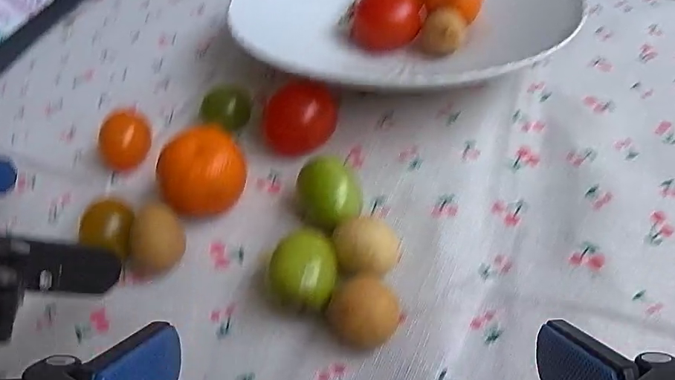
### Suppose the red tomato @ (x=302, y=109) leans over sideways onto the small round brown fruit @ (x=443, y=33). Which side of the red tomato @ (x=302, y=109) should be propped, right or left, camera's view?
Right

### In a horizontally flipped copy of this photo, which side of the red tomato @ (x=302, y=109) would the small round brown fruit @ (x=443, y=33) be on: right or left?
Left

